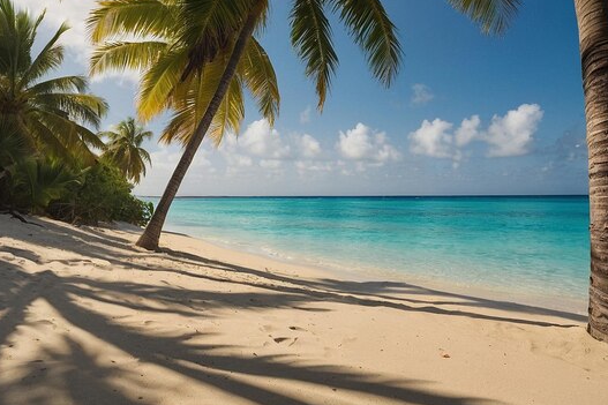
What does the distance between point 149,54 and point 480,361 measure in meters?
11.1

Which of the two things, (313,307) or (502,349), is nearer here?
(502,349)

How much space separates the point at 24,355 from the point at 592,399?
3411mm

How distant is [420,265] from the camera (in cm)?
1122

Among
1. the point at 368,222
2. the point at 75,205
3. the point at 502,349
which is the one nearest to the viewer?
the point at 502,349

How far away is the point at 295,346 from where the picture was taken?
9.29 feet

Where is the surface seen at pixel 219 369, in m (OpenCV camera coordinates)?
(-0.52, 1.03, 2.24)

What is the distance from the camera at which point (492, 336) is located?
3.54 metres

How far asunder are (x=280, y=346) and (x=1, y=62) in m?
16.2

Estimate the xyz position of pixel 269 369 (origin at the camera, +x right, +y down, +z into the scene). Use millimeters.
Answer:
(-218, 1064, 2308)

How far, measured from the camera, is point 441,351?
2967mm

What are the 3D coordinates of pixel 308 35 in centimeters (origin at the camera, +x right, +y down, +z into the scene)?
(12, -393, 878)

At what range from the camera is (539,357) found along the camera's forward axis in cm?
292

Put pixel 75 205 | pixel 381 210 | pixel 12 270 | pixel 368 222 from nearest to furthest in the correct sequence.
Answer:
pixel 12 270 → pixel 75 205 → pixel 368 222 → pixel 381 210

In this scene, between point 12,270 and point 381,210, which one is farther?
point 381,210

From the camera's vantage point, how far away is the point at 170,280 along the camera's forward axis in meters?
4.83

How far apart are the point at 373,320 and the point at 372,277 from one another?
18.0 ft

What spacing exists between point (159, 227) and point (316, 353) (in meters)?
6.53

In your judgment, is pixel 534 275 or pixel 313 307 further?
pixel 534 275

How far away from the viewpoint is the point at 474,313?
4.93 meters

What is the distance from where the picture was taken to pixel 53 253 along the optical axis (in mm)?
5666

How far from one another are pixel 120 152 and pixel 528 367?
108ft

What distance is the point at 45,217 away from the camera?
11019 millimetres
